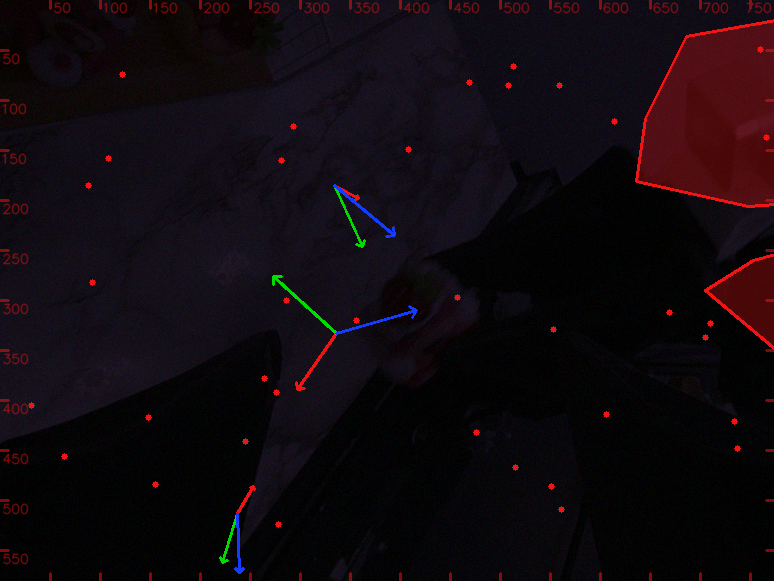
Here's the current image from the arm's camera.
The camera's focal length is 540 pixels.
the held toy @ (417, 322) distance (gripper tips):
6.3 centimetres
